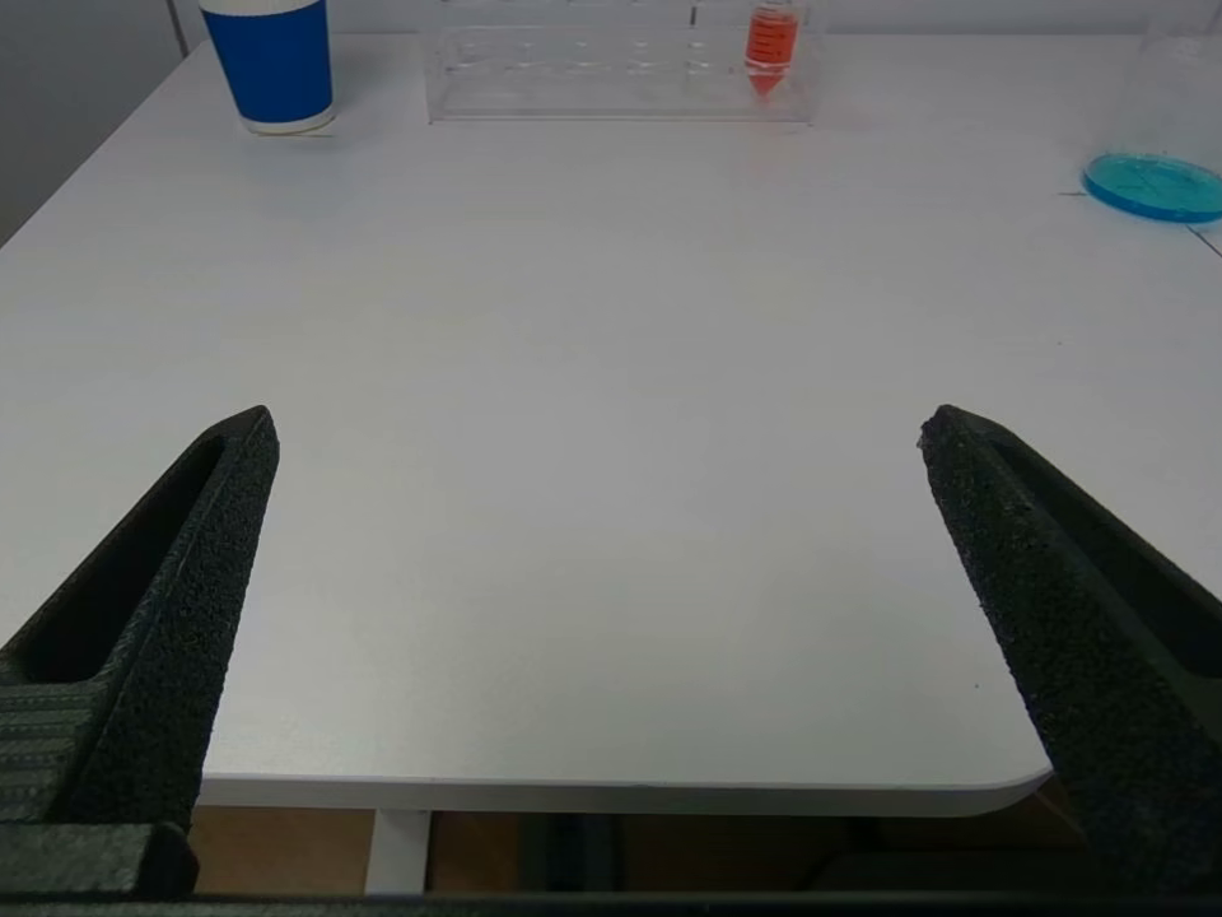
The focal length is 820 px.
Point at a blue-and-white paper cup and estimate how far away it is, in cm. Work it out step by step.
Position in the image: (260, 59)
Edges: (224, 68), (328, 60)
Size in the image = sqrt((328 - 224)^2 + (68 - 60)^2) = 104 px
Real size ≈ 6.1 cm
Distance = focal length * real size / size in the image = 820 * 6.1 / 104 = 48.1 cm
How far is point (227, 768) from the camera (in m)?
0.216
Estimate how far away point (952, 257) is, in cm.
40.1
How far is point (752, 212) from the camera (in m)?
0.436
